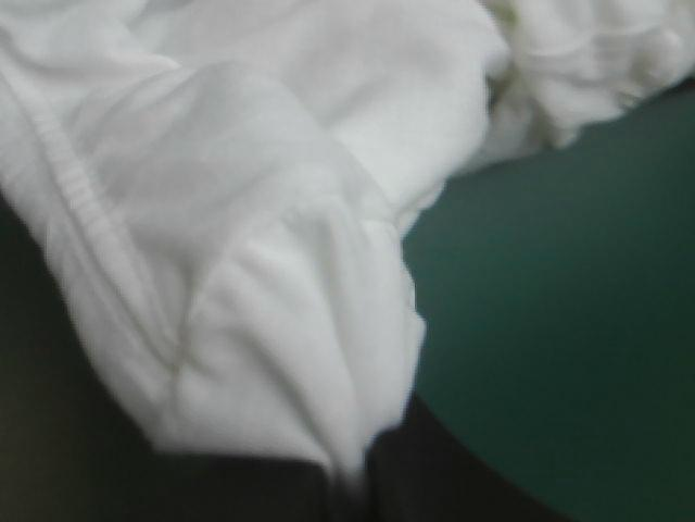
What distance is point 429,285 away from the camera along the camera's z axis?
0.644ft

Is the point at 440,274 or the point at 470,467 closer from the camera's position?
the point at 470,467

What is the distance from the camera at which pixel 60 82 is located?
0.139 metres

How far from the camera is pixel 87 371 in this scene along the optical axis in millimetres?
162

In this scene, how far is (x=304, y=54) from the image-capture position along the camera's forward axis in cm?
17.8

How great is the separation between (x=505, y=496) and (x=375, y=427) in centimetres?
2.2

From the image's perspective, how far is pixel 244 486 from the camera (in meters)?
0.065

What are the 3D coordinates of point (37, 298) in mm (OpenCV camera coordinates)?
(-90, 19, 160)

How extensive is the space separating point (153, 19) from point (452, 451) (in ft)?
0.497

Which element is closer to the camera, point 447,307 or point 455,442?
point 455,442

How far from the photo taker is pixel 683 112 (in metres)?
0.227

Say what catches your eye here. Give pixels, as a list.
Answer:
- T-shirt (251, 216)

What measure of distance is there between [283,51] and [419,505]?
0.490 ft

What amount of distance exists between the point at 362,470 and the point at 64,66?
123mm

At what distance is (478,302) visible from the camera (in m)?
0.201

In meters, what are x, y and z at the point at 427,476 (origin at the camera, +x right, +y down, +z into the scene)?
(0.010, 0.030, 0.067)

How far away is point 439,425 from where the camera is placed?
80 millimetres
